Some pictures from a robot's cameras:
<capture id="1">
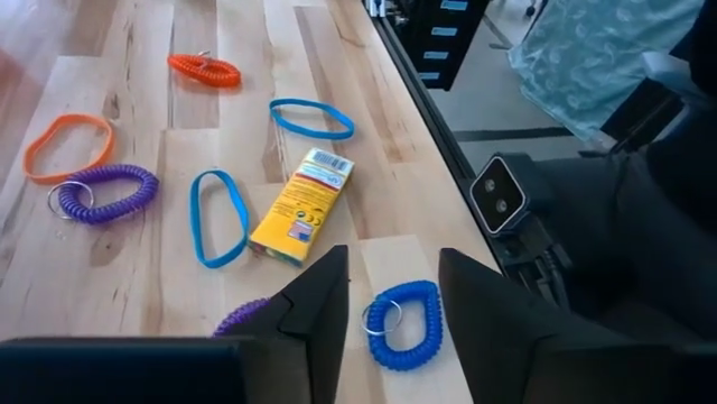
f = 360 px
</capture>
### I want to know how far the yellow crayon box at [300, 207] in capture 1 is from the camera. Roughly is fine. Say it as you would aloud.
Twenty-four centimetres

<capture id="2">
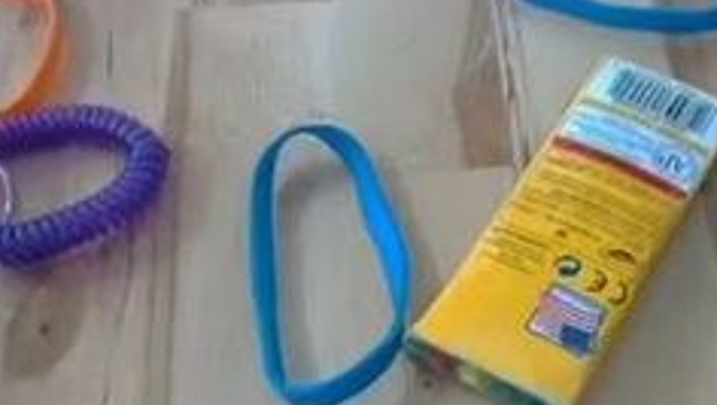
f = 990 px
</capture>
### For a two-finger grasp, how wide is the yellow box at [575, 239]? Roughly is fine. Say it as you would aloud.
Four centimetres

